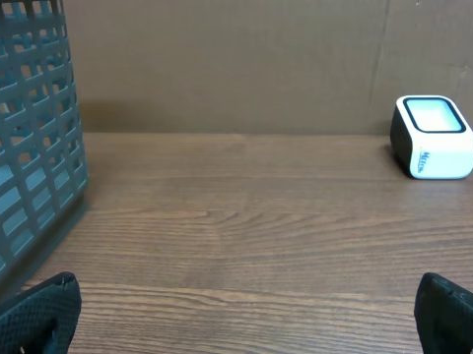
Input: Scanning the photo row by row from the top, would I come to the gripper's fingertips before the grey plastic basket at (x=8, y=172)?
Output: No
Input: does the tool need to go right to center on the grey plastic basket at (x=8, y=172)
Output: No
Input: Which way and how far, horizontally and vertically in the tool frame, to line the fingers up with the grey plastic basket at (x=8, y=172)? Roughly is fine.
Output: Left by 20 cm, then down by 4 cm
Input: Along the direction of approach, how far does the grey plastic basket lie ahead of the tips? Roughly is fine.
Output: 17 cm
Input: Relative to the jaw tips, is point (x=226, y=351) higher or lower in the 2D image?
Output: Lower
